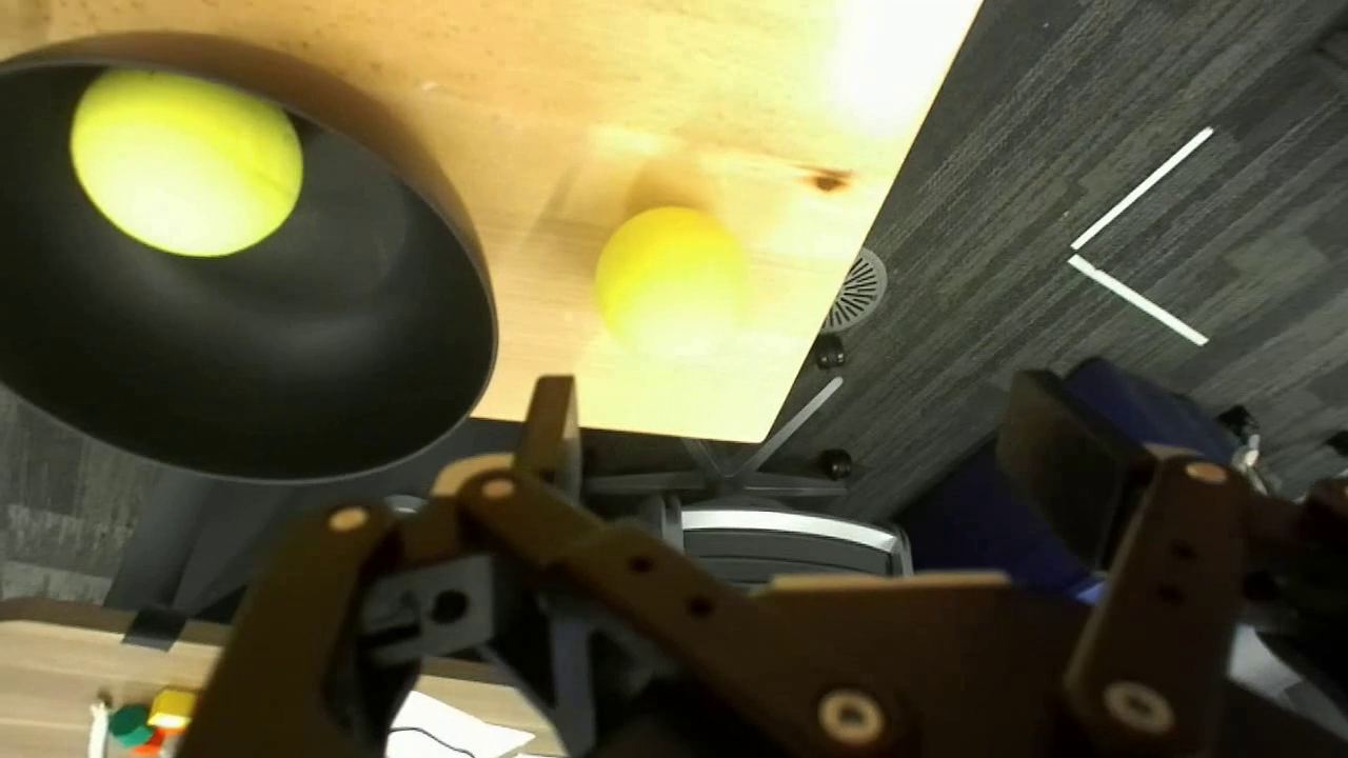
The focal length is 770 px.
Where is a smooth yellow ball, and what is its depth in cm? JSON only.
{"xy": [671, 281], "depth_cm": 29.1}
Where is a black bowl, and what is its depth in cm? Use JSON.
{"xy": [274, 359], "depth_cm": 32.2}
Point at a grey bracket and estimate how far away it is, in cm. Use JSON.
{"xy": [419, 598], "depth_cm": 10.0}
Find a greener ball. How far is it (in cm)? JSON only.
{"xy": [187, 164], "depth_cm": 23.3}
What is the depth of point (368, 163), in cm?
29.4
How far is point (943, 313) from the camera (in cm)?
133.0
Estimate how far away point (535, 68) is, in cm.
27.0
